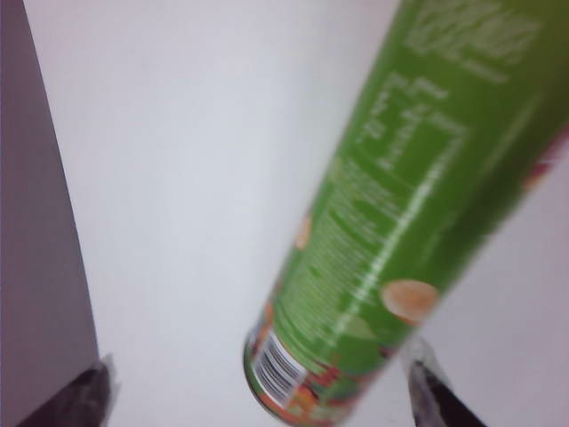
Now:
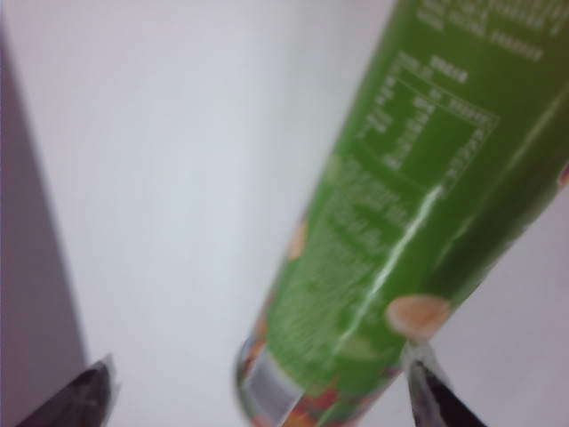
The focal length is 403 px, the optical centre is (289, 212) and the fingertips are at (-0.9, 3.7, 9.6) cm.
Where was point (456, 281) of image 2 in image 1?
[443, 270]
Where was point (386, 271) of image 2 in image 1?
[382, 259]
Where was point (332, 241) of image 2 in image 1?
[333, 232]
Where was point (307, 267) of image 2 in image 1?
[311, 256]
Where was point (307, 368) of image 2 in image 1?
[311, 348]
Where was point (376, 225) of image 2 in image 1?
[372, 218]
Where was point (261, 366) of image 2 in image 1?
[269, 347]
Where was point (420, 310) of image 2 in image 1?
[413, 295]
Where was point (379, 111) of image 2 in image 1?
[374, 121]
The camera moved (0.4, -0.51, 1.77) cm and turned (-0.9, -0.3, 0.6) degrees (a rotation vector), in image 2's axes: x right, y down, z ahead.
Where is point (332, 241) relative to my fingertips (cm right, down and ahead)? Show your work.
Same point in image 1: (333, 232)
Lens distortion: small
Corrected for the turn = (333, 232) rotated by (0.9, 0.3, -0.6) degrees = (335, 225)
Shift in y = 225 − 241 = -16 px
Pixels from centre = 225 − 212 = 13 px
Depth = (focal length × move down − pixels from centre × move ahead) ÷ shift = (403 × (-0.51) − 13 × 1.77) ÷ (-16) = (-205.53 − 23.01) ÷ (-16) = -228.54 ÷ (-16) = 14.3 cm
Right of the camera = (x − centre x) × depth ÷ focal length = (332 − 289) × 14.3 ÷ 403 = 1.5 cm
Down from the camera = (y − centre y) × depth ÷ focal length = (241 − 212) × 14.3 ÷ 403 = 1.0 cm
Offset = (right, down, depth) − fingertips = (1.5, 1.0, 14.3) − (-0.9, 3.7, 9.6) = (2.4, -2.7, 4.7) cm
Between the fingers? no
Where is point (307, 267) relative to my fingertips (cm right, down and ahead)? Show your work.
Same point in image 1: (311, 256)
Lens distortion: small
Corrected for the turn = (311, 256) rotated by (0.9, 0.3, -0.6) degrees = (314, 249)
Shift in y = 249 − 267 = -18 px
Pixels from centre = 249 − 212 = 37 px
Depth = (focal length × move down − pixels from centre × move ahead) ÷ shift = (403 × (-0.51) − 37 × 1.77) ÷ (-18) = (-205.53 − 65.49) ÷ (-18) = -271.02 ÷ (-18) = 15.1 cm
Right of the camera = (x − centre x) × depth ÷ focal length = (307 − 289) × 15.1 ÷ 403 = 0.7 cm
Down from the camera = (y − centre y) × depth ÷ focal length = (267 − 212) × 15.1 ÷ 403 = 2.1 cm
Offset = (right, down, depth) − fingertips = (0.7, 2.1, 15.1) − (-0.9, 3.7, 9.6) = (1.6, -1.6, 5.5) cm
Between the fingers? no
